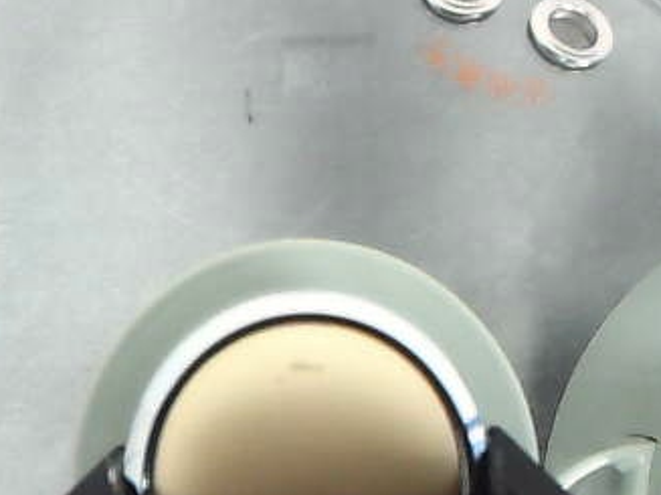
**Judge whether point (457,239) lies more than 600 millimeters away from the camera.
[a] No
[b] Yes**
[a]

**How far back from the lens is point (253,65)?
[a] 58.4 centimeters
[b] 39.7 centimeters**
[b]

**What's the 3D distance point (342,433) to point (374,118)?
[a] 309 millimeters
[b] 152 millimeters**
[a]

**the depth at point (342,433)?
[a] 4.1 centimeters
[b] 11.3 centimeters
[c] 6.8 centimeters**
[b]

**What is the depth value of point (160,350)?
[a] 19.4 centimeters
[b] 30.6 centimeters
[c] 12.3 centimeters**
[c]

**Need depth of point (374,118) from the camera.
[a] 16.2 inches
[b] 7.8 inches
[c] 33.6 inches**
[a]

